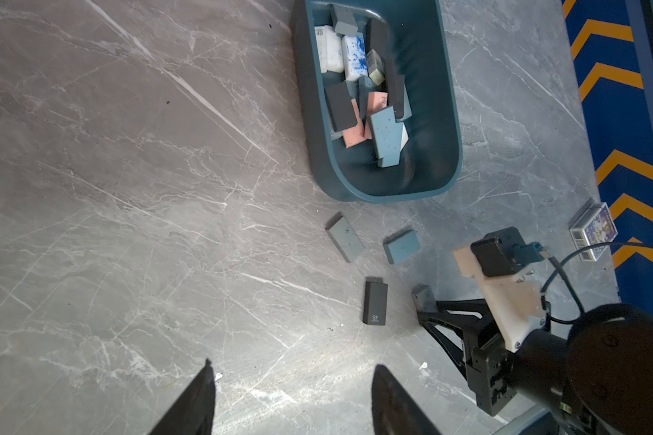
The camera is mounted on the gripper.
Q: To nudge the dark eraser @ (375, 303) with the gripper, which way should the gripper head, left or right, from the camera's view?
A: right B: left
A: A
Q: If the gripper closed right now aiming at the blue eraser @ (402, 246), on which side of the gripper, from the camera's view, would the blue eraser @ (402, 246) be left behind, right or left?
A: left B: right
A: B
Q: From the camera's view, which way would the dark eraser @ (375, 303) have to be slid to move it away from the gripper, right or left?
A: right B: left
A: A
